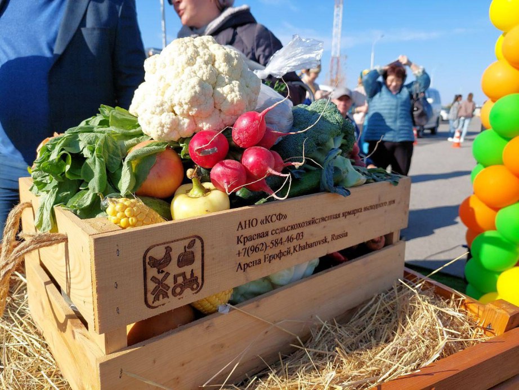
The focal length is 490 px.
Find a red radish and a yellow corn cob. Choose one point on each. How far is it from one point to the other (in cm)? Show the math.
Red radish: pixel (259, 130), depth ≈ 66.0 cm
Yellow corn cob: pixel (130, 212), depth ≈ 58.5 cm
Gap across the image ≈ 18.8 cm
Depth gap = 66.0 - 58.5 = 7.5 cm
Total distance = √(gap across the image² + depth gap²) = √(18.8² + 7.5²) = 20.2 cm
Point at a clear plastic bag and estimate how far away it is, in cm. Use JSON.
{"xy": [280, 67], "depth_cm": 93.0}
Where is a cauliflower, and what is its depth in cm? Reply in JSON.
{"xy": [193, 89], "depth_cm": 68.2}
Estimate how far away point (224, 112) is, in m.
0.712
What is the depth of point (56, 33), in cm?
97.2
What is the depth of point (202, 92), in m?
0.687
